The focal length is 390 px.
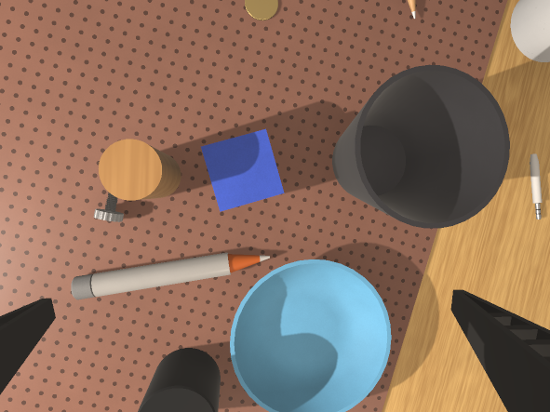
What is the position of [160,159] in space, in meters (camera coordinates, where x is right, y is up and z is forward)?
(-0.064, 0.026, 0.221)

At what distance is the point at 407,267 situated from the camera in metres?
0.318

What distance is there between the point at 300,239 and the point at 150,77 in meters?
0.166

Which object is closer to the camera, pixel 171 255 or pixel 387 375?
pixel 171 255

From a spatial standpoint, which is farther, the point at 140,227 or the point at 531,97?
the point at 531,97

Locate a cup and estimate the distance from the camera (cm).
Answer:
(425, 148), 28.3 cm

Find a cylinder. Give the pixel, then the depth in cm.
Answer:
(138, 171), 21.9 cm

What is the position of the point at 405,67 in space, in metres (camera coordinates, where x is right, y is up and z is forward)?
(0.104, 0.111, 0.311)

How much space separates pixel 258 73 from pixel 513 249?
0.256 m

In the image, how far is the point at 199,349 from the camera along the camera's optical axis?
11.95 inches

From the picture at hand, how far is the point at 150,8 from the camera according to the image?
0.290 m

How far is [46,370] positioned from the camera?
0.960 ft

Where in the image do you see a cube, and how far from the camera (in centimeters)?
[242, 169], 25.8 centimeters

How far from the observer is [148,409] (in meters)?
0.241

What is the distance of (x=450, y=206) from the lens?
0.759ft

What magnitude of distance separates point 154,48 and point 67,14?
0.064 meters

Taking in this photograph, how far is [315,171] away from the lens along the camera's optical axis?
0.307m

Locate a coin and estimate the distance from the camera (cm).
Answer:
(261,3), 29.6 cm

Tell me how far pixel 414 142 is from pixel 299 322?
0.163 meters

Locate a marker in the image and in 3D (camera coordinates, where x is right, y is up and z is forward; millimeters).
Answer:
(160, 274), at (-81, -49, 282)

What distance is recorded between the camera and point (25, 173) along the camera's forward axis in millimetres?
286

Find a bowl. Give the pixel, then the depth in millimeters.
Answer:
[310,340], 308 millimeters
